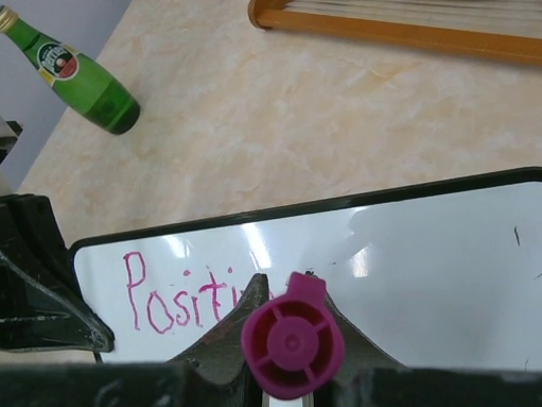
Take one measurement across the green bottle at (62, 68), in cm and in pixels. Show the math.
Physical size ~ 5.3 cm
Edges: (50, 85), (76, 51)
Size in pixels = sqrt((76 - 50)**2 + (85 - 51)**2) = 43 px
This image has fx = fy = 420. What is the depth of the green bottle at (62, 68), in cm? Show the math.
Depth = focal length * physical size / size in pixels = 420 * 5.3 / 43 = 51.8 cm
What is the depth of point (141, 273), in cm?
25.3
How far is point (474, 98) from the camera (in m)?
0.35
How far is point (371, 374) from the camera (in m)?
0.04
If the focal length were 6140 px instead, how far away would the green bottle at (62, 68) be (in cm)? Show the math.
Depth = focal length * physical size / size in pixels = 6140 * 5.3 / 43 = 756.8 cm
